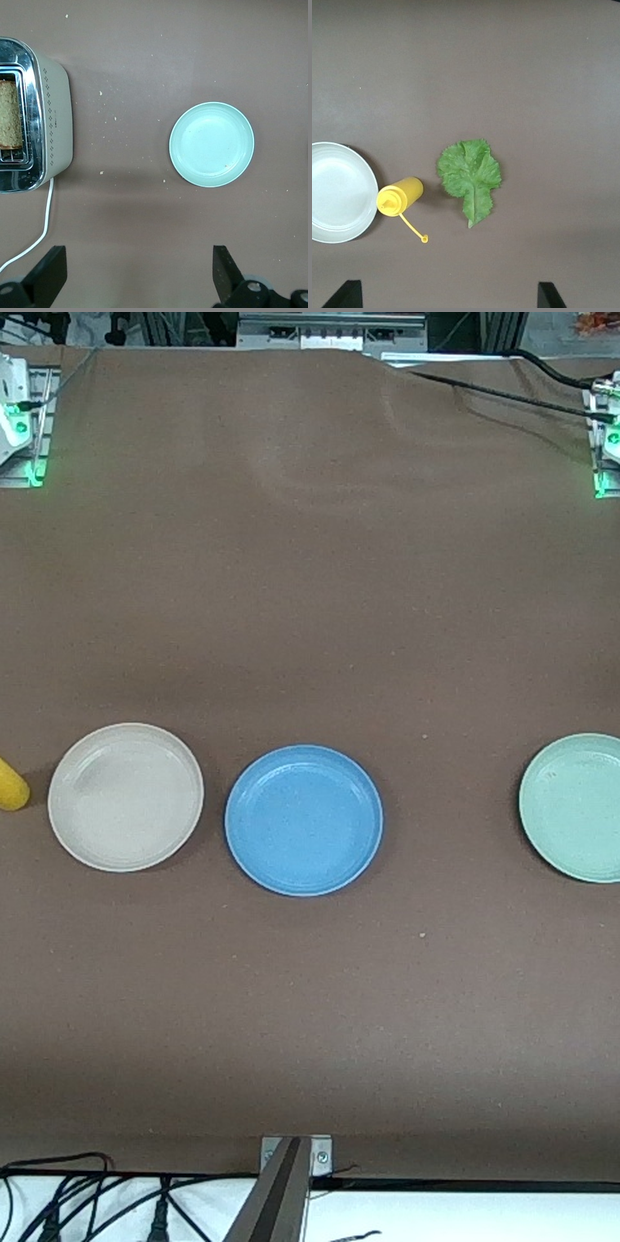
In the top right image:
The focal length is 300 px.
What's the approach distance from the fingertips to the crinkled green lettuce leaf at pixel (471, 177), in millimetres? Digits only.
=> 408
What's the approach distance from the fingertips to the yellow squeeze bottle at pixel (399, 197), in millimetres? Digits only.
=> 285
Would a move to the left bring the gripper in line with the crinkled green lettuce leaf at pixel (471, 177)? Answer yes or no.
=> No.
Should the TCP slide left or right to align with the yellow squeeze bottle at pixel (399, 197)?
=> left
